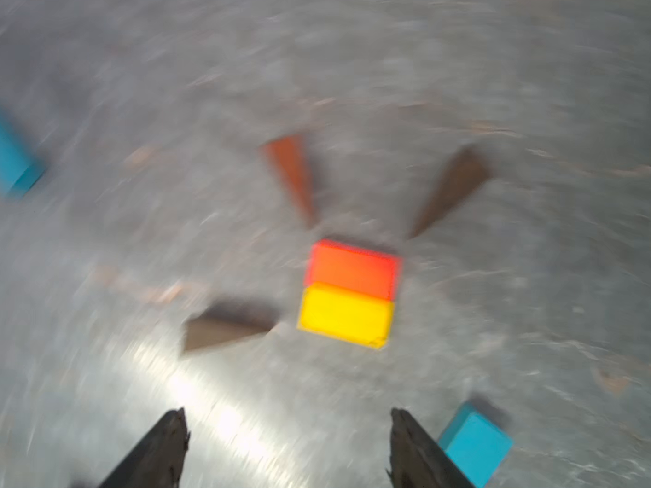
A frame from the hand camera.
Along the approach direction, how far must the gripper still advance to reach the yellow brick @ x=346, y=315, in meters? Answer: 0.114 meters
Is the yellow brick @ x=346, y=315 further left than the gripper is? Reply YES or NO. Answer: NO
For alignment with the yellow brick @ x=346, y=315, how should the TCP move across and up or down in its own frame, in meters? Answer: right by 0.044 meters; down by 0.042 meters
